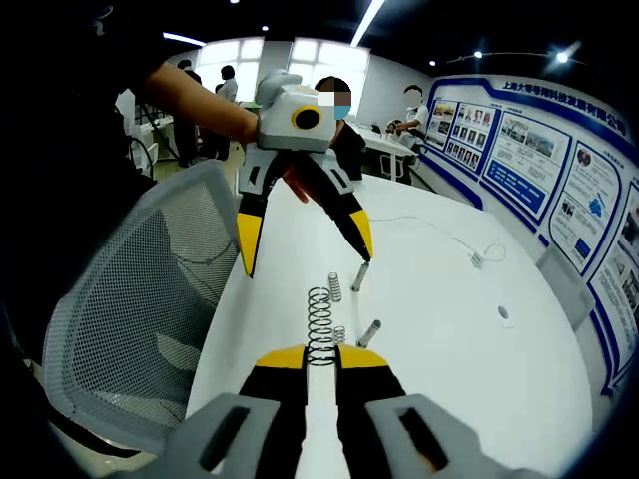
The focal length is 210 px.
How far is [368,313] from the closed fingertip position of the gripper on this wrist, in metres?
0.201

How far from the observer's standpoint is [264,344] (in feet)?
0.790

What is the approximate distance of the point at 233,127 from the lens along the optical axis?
0.236m

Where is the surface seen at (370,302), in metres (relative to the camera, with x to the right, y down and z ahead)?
(0.078, 0.091, 0.329)

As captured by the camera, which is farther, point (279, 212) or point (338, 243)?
point (279, 212)

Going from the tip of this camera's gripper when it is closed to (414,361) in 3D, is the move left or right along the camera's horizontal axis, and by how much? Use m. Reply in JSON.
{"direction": "right", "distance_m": 0.128}

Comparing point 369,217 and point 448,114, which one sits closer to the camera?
point 369,217

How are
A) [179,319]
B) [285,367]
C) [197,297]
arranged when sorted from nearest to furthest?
1. [285,367]
2. [179,319]
3. [197,297]

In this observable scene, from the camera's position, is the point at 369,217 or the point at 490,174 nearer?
the point at 369,217

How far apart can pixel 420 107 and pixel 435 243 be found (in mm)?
2657

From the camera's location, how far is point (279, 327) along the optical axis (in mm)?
265

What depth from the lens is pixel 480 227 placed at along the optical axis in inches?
28.81

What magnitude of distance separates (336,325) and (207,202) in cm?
29.7

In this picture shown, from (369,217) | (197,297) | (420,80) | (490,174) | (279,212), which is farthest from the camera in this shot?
(420,80)

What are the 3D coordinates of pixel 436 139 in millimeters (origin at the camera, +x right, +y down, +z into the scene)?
(2237, -2124, 3315)

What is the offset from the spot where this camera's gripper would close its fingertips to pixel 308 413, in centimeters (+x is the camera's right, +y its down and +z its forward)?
(-2.1, 12.5, 5.6)

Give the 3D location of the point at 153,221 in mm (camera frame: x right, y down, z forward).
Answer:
(-233, -36, 219)

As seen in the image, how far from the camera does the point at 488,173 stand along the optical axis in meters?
2.044

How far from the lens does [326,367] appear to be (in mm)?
232

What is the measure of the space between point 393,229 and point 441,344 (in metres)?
0.328

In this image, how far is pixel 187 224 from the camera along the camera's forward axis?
0.283 meters

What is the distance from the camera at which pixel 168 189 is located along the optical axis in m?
0.241

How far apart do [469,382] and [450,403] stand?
0.057 metres

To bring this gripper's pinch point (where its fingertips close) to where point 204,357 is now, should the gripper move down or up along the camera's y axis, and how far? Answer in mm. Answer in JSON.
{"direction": "down", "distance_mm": 75}

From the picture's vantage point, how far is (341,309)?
0.309 meters

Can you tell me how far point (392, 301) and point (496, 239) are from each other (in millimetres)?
729

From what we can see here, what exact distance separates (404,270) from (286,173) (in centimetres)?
30.4
